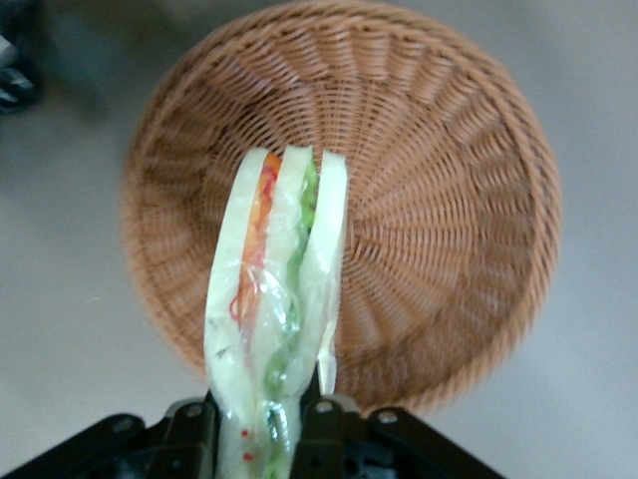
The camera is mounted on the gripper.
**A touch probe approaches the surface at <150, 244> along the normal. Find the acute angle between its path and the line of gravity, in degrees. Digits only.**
50

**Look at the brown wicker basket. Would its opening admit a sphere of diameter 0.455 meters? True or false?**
false

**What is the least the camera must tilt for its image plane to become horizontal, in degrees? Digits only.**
18

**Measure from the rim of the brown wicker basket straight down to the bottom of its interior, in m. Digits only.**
0.044

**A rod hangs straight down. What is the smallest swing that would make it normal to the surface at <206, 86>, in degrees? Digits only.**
54

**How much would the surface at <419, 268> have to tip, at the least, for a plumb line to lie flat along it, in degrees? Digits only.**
88

